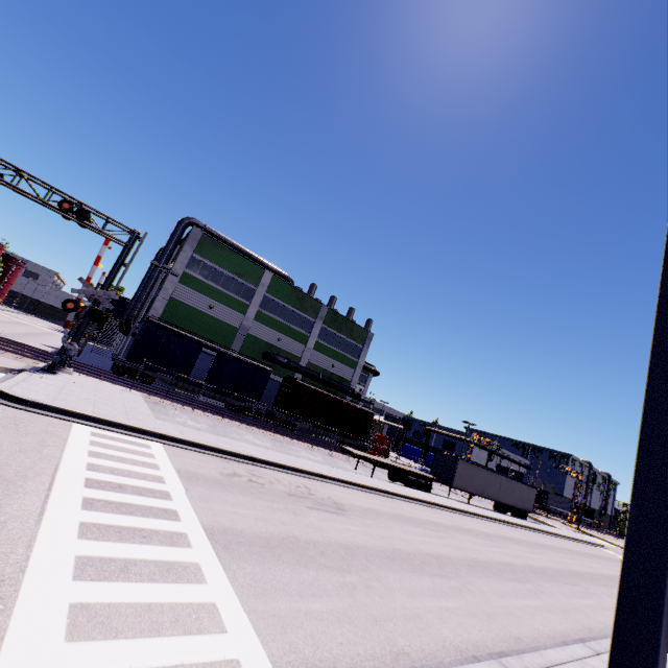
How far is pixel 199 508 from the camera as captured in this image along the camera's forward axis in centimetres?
808

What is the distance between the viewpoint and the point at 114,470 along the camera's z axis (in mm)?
8469

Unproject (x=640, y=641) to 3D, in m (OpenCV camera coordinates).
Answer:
(1.51, 1.52, 1.65)

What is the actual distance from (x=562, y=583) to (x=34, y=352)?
3199 cm

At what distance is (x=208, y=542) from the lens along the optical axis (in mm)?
6652

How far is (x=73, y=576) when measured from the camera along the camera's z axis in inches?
175

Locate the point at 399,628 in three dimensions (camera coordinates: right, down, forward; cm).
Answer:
(120, 540, 612)

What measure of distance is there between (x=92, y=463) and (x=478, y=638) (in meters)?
9.62

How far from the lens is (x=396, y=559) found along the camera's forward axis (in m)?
9.62

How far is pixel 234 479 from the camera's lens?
11.5 m

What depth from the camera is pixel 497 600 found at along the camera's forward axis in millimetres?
9406

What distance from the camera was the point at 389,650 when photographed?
5387 millimetres

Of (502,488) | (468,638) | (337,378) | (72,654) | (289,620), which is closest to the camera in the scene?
(72,654)

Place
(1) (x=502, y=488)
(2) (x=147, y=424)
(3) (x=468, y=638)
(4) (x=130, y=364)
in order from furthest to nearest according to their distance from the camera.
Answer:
(1) (x=502, y=488) > (4) (x=130, y=364) > (2) (x=147, y=424) > (3) (x=468, y=638)

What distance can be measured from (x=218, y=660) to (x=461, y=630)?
546 centimetres

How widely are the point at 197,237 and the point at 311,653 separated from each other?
33129mm

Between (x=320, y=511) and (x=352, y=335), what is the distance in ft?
105

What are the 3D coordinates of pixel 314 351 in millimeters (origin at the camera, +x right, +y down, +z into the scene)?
(-2300, 2051, 39781)

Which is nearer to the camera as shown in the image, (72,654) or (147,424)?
(72,654)

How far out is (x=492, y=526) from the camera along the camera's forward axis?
76.1ft

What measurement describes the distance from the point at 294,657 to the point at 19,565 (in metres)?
3.79

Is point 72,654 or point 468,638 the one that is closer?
point 72,654

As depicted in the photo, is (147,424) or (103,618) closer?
(103,618)
